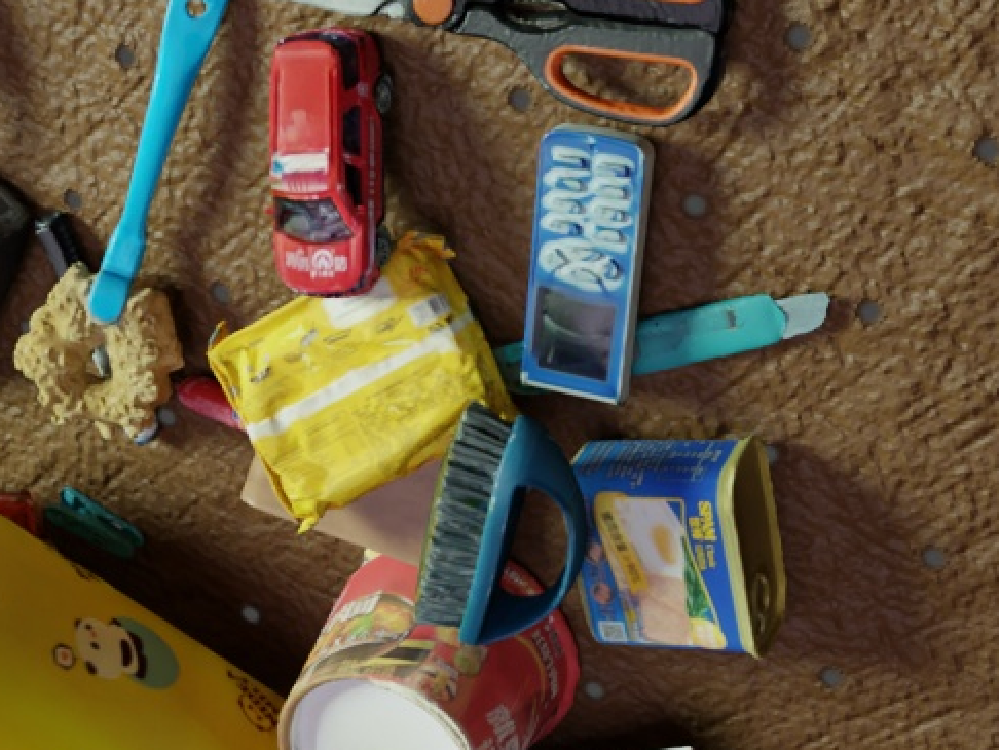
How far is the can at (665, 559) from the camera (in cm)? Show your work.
Edge pixels: (678, 440), (678, 648)
Physical size ~ 9.7 cm
Size in pixels = 648 - 440 = 208 px
Focal length ~ 1890 px
Depth = focal length * physical size / size in pixels = 1890 * 9.7 / 208 = 88.1 cm
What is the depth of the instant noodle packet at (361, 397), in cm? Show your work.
Edge pixels: (248, 439), (476, 318)
Physical size ~ 12.1 cm
Size in pixels = sqrt((476 - 248)**2 + (439 - 318)**2) = 258 px
Depth = focal length * physical size / size in pixels = 1890 * 12.1 / 258 = 88.6 cm
